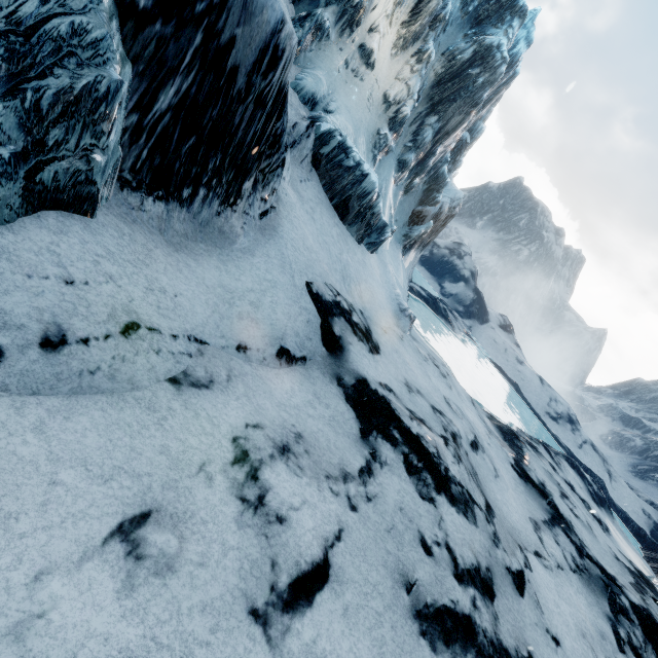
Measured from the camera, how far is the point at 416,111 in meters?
13.0

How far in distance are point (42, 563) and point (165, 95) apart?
408 centimetres

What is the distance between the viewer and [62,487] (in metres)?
2.23

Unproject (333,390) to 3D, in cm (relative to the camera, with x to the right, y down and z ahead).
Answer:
(8, 101, 545)

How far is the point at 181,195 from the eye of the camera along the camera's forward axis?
14.0ft

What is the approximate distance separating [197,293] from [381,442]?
3.54 metres

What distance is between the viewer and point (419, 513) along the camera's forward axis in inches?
185

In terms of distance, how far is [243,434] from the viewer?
354cm

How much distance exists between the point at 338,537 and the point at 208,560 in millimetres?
1508

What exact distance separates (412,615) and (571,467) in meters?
23.9

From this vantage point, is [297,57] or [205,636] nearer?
[205,636]

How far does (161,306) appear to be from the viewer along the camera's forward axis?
3609 millimetres

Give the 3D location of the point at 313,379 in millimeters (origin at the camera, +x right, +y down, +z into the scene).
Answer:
(-257, 821, 5305)

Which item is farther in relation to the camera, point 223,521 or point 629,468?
point 629,468

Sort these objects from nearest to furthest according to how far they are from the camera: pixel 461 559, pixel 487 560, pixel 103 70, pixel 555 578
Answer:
pixel 103 70 < pixel 461 559 < pixel 487 560 < pixel 555 578

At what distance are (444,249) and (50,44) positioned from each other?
46.6 metres

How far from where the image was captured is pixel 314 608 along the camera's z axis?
2.88 metres

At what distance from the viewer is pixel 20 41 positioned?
2.24 metres

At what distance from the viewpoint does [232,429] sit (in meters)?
3.49

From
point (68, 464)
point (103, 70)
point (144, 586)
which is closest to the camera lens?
point (144, 586)

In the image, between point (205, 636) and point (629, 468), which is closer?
point (205, 636)

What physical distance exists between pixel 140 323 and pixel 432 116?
14.2m

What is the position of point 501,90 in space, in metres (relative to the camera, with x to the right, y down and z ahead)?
(8.68, -11.99, 16.58)
